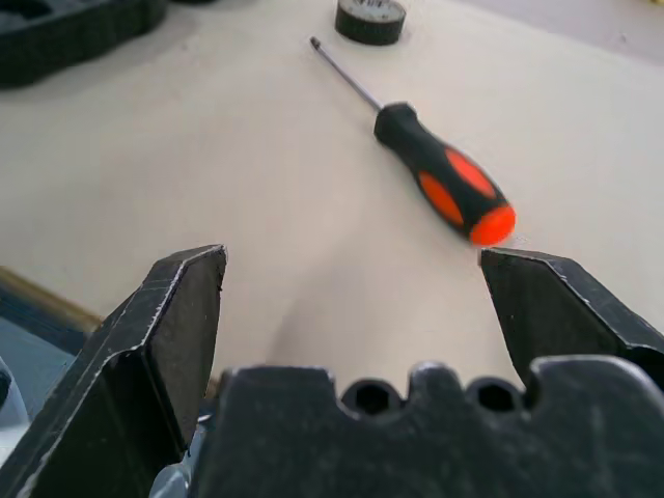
1. How distant is the point at x=27, y=256 from the loose screwdriver at pixel x=446, y=176? Measure in centimeters.
approx. 17 cm
2. The loose screwdriver at pixel x=446, y=176 — depth? Measure in centimeters.
approx. 19 cm
3. I need to know: is the point at x=27, y=256 over 40 cm from the camera?
no
4. Work out how far the point at x=171, y=303 is from the camera's viewpoint. Measure in centimeters.
approx. 7 cm
5. Report the depth value at the point at x=336, y=57. Measure in centimeters.
approx. 28 cm
6. Report the depth value at the point at x=346, y=30. Measure in centimeters.
approx. 29 cm
7. Please report the distance between the lens and the point at x=93, y=301. Measure in centimeters.
approx. 14 cm
